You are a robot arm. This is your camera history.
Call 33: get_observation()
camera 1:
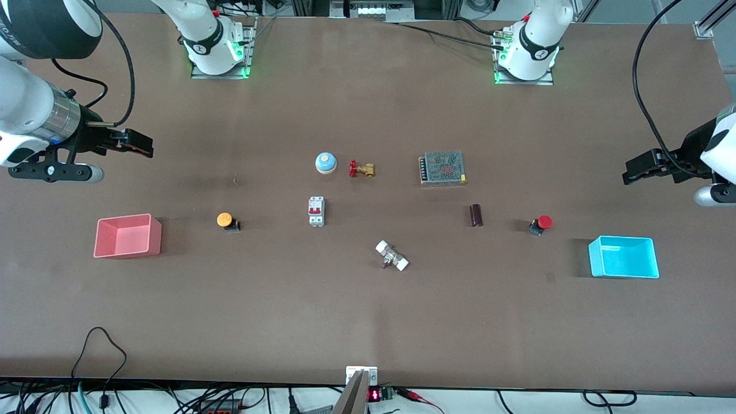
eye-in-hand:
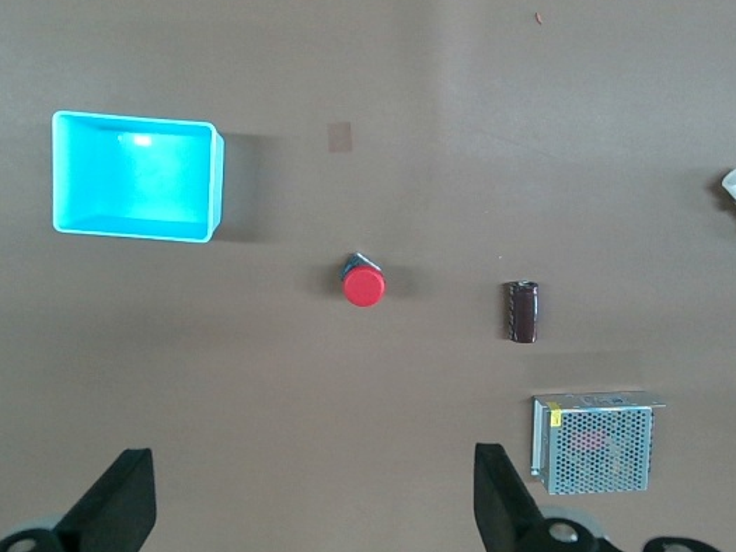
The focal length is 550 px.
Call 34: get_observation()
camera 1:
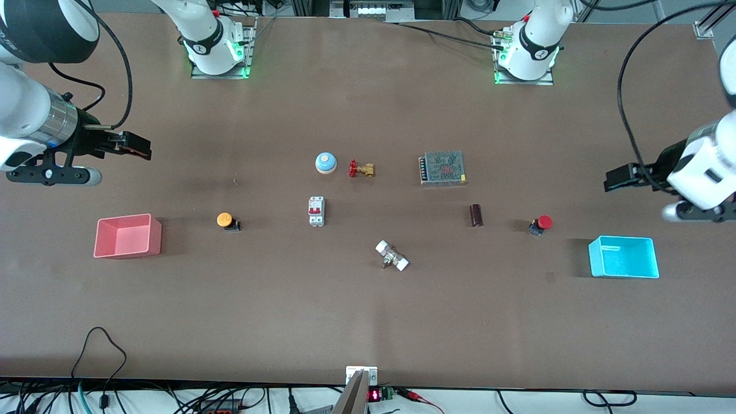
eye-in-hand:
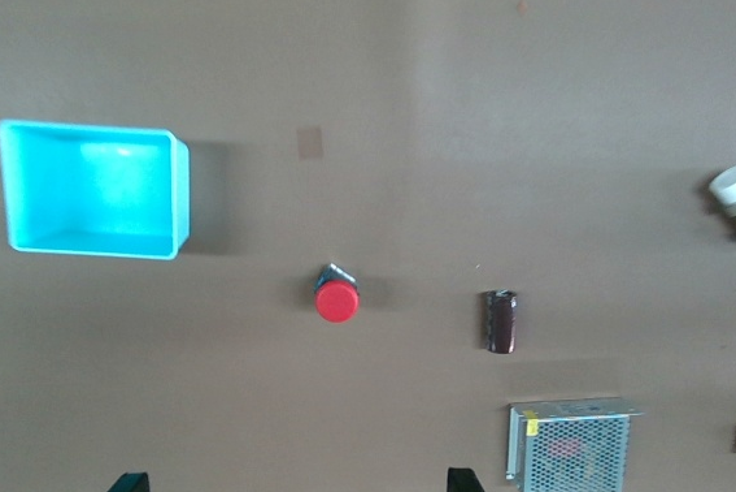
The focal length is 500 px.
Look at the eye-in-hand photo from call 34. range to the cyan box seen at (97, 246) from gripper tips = 14.8 in
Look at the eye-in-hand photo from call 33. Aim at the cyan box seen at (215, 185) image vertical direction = up
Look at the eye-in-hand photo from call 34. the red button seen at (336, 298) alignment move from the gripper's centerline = right 0.5 in, up 1.2 in
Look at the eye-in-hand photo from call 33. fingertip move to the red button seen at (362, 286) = right 0.8 in, up 0.1 in, forward 13.4 in
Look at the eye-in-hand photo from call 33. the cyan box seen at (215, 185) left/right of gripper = left
